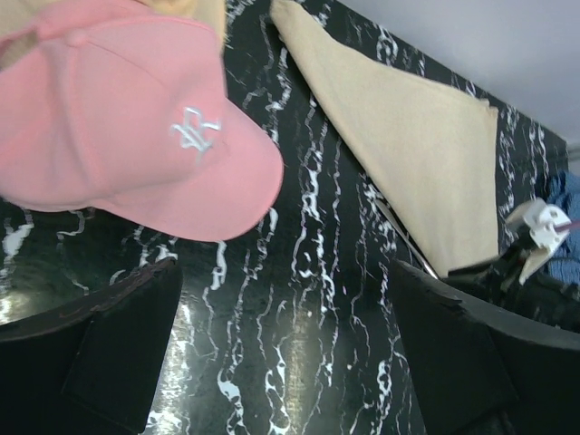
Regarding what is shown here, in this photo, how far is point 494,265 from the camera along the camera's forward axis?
0.385 m

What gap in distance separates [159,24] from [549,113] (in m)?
0.812

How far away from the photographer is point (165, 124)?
259mm

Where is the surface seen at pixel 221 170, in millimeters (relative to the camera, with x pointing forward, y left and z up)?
(332, 65, 47)

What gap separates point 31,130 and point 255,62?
0.854 ft

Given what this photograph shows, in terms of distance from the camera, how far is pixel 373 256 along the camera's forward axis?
1.591 feet

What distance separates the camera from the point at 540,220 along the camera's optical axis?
1.133 feet

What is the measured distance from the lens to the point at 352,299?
45.7 centimetres

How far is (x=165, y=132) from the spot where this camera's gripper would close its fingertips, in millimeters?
167

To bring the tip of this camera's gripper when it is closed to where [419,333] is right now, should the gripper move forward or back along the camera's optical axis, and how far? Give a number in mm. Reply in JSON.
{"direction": "back", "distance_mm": 32}

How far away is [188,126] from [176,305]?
0.176 meters

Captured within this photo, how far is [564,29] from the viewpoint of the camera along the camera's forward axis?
1.720 feet

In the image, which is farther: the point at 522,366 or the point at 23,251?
the point at 23,251

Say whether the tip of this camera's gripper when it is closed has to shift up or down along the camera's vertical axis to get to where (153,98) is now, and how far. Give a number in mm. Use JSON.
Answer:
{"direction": "up", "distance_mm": 104}

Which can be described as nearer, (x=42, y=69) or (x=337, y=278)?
(x=42, y=69)

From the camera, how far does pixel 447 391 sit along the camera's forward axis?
9.7 cm

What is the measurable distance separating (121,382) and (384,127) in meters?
0.499

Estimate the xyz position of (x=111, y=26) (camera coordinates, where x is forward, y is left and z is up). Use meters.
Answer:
(0.242, 0.125, 0.134)

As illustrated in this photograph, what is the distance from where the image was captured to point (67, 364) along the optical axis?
0.071 metres

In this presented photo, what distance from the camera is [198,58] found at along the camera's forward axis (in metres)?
0.267

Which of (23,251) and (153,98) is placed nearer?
(153,98)

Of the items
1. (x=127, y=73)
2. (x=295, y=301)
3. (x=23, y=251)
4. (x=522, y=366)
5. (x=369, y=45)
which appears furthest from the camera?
(x=369, y=45)

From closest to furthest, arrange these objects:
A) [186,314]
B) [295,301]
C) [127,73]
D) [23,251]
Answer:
[127,73]
[23,251]
[186,314]
[295,301]

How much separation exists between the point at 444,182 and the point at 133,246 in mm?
476

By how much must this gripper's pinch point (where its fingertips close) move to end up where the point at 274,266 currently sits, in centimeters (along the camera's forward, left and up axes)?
(25.7, 1.8, -3.4)

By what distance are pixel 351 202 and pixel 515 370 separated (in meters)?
0.412

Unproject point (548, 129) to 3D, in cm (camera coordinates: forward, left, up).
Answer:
(79.7, -58.8, 20.9)
